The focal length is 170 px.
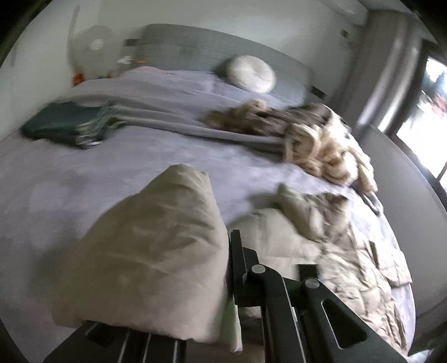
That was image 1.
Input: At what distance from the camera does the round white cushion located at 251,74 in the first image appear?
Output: 40.3 inches.
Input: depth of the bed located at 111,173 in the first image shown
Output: About 11.7 inches.
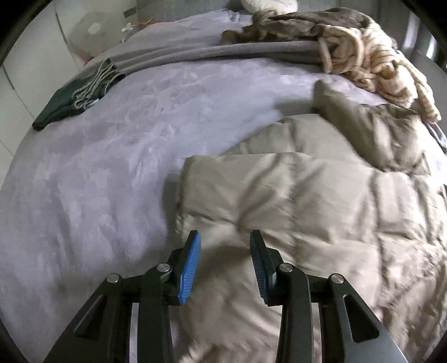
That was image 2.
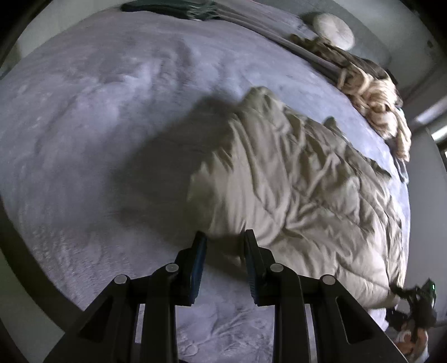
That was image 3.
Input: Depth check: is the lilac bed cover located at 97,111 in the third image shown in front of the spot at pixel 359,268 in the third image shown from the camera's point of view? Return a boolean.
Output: False
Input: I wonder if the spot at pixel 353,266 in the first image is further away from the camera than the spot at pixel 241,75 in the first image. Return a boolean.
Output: False
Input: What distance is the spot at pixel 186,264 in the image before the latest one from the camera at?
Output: Around 3.0 inches.
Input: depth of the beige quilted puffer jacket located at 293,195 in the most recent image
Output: Depth: 6.9 inches.
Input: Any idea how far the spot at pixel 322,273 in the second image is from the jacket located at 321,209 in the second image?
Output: Somewhere around 2.1 inches.
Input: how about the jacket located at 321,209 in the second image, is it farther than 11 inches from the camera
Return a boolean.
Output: False
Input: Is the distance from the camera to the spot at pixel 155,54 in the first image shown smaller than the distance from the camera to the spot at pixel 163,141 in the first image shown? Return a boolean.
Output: False
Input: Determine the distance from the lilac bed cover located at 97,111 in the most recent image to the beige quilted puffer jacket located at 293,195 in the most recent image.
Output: Around 11.8 inches.
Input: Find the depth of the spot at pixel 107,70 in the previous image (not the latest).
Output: The camera is 12.7 inches from the spot at pixel 107,70 in the previous image (not the latest).
